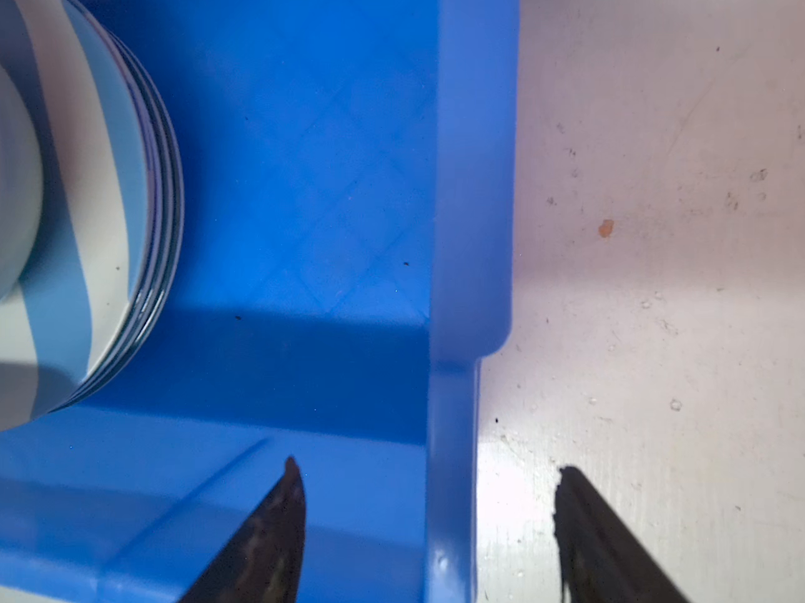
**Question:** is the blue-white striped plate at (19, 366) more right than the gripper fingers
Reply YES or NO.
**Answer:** NO

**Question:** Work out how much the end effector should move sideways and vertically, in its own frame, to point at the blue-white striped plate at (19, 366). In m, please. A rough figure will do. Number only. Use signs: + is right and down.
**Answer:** (-0.19, 0.05)

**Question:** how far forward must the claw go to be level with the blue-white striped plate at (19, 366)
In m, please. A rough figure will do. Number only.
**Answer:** 0.09

